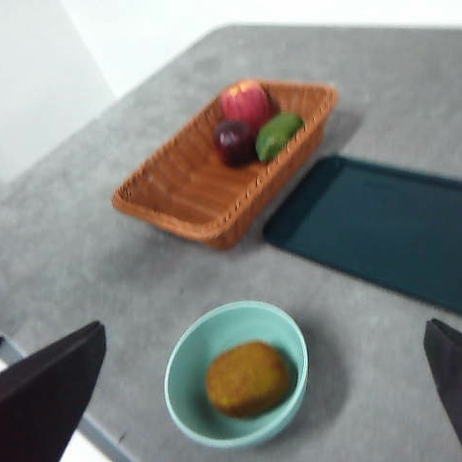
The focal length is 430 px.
Would you need to subtract from the dark green tray seen at 450,243's x-coordinate to reach the centre's x?
yes

If the dark green tray seen at 450,243 were dragged vertically to the bottom of the photo, would the bottom-right quarter contain it?
yes

